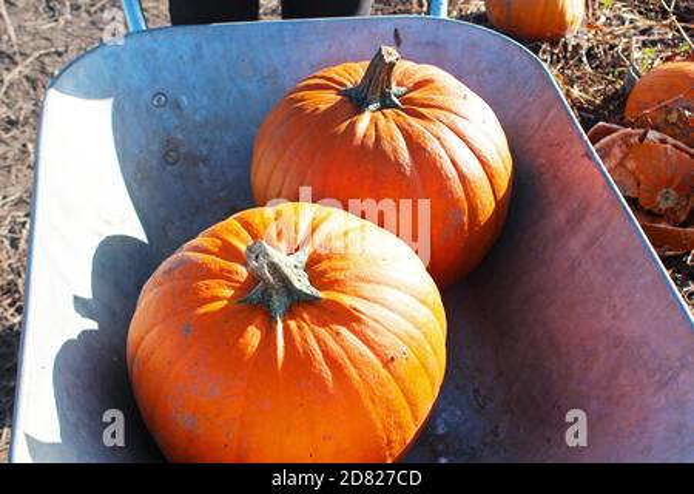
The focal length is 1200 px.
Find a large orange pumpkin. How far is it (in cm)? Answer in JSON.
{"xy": [289, 340], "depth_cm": 105.9}
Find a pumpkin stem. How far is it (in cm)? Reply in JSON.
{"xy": [278, 278], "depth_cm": 106.1}
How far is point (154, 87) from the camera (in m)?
1.40
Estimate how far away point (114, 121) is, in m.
1.35
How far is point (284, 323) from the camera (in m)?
1.07
